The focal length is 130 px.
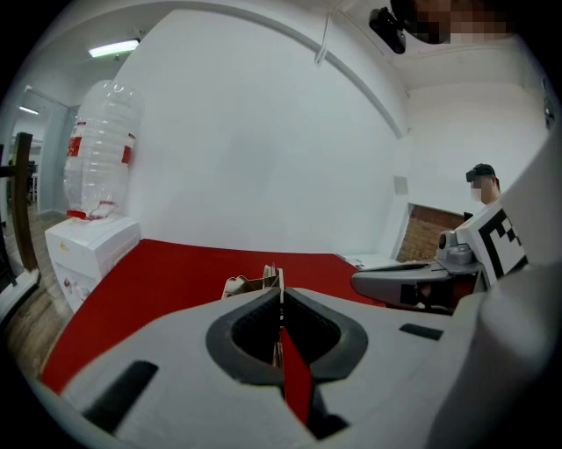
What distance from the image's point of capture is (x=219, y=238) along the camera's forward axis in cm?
58.9

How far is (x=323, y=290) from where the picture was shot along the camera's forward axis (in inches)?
19.07

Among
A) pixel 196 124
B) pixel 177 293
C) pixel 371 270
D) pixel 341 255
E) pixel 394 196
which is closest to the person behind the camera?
pixel 371 270

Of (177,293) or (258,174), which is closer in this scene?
(177,293)

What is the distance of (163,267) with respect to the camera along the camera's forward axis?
1.132 ft

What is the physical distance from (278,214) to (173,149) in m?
0.573

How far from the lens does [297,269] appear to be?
61.1cm

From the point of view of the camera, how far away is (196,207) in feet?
1.680

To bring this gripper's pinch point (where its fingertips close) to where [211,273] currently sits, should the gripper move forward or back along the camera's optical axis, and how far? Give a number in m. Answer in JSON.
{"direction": "forward", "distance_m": 0.303}

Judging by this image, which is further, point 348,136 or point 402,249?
point 402,249

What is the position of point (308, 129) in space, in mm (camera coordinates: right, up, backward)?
(150, 530, -642)

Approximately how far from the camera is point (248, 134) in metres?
0.526

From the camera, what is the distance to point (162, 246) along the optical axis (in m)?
0.438

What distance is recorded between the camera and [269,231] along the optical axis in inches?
27.44

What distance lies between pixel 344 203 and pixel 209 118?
0.948 meters

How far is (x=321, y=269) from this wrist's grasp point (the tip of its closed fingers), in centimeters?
62.4

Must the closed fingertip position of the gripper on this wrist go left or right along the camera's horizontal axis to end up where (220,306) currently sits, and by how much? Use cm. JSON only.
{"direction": "left", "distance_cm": 4.4}

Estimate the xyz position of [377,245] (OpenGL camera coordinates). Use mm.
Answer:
(1116, -262, -1349)

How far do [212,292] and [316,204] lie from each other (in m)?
0.693

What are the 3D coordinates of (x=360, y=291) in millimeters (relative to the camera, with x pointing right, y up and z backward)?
(88, -77, -127)

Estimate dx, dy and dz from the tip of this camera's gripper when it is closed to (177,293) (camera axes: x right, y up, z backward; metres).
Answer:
(-0.290, -0.136, -0.171)

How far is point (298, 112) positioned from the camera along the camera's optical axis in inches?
23.24

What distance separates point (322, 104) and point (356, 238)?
1064 mm

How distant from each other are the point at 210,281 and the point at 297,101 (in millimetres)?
934

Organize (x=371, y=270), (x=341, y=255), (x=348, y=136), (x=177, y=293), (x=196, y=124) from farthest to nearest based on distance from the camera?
(x=341, y=255)
(x=348, y=136)
(x=196, y=124)
(x=177, y=293)
(x=371, y=270)

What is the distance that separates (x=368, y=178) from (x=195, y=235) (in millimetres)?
1285

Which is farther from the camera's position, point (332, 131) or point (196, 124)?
point (332, 131)
